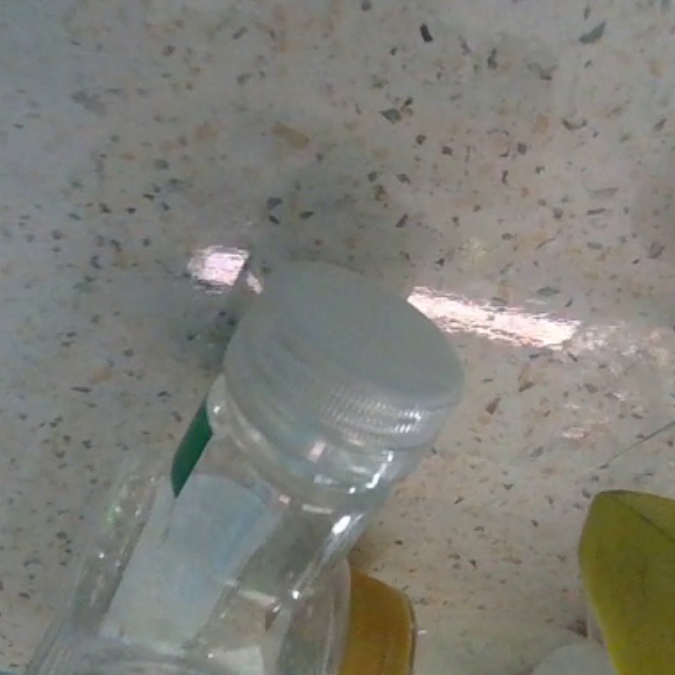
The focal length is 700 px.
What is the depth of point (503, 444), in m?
0.162
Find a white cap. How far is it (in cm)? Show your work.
Position in the image: (337, 367)
Edge pixels: (246, 315), (435, 433)
Size in pixels = sqrt((435 - 246)^2 + (433 - 315)^2) = 223 px
Real size ≈ 3.9 cm
Distance from the camera = focal length * real size / size in pixels = 700 * 3.9 / 223 = 12.2 cm
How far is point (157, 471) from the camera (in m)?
0.180
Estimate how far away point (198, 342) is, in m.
0.161
